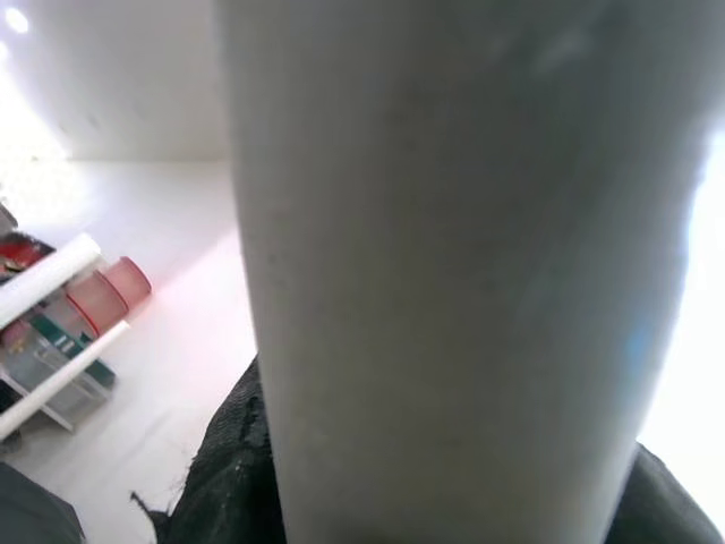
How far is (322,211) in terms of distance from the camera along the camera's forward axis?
5.5 centimetres

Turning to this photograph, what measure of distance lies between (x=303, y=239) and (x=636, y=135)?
0.042m

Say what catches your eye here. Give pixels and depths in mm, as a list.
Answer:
- leg (454, 282): 54 mm

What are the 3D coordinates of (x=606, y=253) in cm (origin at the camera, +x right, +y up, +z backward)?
(2.8, 0.2, -5.6)

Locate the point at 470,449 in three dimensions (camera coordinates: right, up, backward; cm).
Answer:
(1.2, -2.2, -5.8)

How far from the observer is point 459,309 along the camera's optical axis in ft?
0.178

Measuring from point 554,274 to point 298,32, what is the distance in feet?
0.135

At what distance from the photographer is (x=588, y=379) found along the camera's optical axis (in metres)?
0.058

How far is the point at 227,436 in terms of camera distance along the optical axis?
0.205 feet

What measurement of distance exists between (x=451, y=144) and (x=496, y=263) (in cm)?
1.4

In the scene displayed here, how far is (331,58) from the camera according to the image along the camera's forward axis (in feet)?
0.171

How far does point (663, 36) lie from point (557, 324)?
3.6cm

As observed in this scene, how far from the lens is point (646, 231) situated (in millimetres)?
58

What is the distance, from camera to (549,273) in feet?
0.179

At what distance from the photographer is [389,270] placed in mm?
54
